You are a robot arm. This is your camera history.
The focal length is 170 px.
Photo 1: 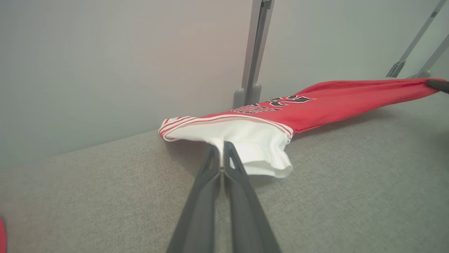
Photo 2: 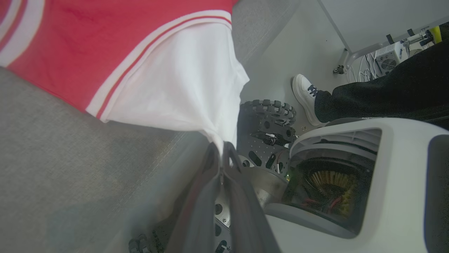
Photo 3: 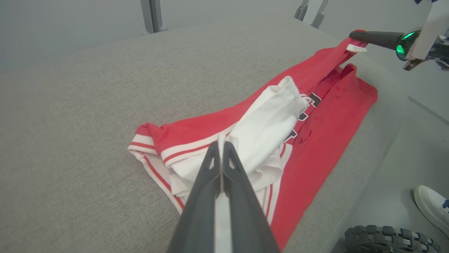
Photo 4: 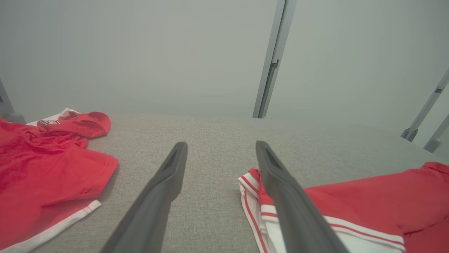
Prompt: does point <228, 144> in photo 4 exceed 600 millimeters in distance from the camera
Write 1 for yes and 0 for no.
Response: 0

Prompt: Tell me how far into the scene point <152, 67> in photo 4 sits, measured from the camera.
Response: Roughly 621 millimeters from the viewpoint.

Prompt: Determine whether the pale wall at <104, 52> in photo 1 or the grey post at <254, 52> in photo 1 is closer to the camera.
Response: The nearer one is the pale wall.

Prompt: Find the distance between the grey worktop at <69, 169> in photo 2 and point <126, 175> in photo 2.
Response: Somewhere around 44 millimeters.

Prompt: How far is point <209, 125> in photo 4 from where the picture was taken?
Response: It's roughly 403 millimeters from the lens.

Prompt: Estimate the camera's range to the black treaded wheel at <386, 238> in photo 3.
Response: 353 millimeters, roughly.

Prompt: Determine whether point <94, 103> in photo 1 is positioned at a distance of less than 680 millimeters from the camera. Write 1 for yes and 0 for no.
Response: 1

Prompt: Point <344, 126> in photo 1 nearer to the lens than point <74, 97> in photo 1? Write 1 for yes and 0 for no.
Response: 1

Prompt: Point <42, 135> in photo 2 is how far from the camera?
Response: 128 millimeters.

